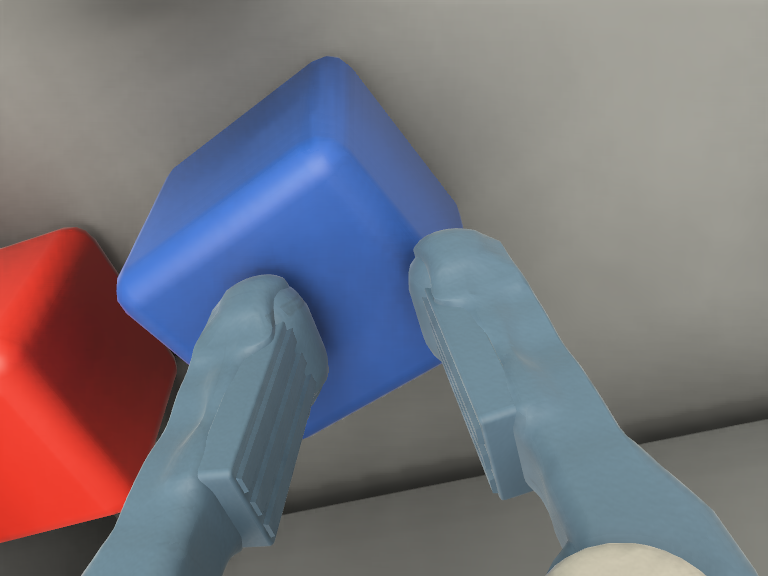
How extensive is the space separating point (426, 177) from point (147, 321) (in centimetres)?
6.5

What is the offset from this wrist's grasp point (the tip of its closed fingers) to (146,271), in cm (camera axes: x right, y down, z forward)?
(-3.8, -0.6, 0.0)

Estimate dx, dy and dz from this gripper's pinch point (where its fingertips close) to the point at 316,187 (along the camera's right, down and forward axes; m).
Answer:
(-0.008, -0.019, -0.011)

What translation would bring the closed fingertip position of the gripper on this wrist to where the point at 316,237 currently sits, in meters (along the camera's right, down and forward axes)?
(-0.008, -0.012, -0.006)

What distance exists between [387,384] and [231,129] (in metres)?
0.063

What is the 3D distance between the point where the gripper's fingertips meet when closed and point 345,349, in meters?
0.012

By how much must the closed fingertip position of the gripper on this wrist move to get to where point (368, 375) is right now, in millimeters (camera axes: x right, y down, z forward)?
(0, 13, 12)

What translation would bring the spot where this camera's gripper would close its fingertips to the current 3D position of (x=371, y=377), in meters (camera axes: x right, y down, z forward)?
(0.001, 0.014, 0.012)

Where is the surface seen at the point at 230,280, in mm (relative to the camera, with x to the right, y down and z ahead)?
(-26, -1, 122)

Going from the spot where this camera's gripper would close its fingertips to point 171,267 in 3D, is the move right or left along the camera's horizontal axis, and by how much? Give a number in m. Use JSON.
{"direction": "left", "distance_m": 0.033}

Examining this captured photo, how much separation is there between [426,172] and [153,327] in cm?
6.7

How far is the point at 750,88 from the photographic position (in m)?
0.159

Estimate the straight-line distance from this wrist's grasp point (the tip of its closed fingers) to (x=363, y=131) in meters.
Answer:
0.032

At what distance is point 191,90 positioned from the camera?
0.155 m

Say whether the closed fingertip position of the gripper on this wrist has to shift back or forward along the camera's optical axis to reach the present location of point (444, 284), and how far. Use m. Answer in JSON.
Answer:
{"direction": "back", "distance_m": 0.018}

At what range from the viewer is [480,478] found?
215 mm

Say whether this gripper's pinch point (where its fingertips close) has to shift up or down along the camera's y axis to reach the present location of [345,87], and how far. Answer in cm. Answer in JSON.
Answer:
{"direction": "up", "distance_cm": 4.2}

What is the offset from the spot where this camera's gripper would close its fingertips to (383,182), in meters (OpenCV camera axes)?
(0.003, -0.021, -0.002)

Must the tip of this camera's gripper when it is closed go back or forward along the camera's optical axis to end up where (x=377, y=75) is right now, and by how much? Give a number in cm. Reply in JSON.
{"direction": "forward", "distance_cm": 3.1}

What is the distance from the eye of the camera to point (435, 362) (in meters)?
0.135
